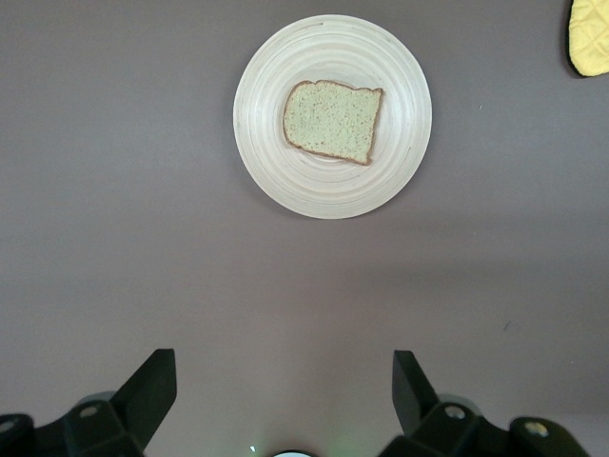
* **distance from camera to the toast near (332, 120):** 0.568 metres.
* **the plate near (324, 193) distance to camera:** 0.597 metres.
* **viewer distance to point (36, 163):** 0.622 metres.
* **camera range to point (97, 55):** 0.592 metres.
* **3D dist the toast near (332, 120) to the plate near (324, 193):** 0.114 metres.
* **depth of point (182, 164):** 0.617 metres.
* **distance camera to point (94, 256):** 0.646 metres.
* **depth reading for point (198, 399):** 0.686 metres.
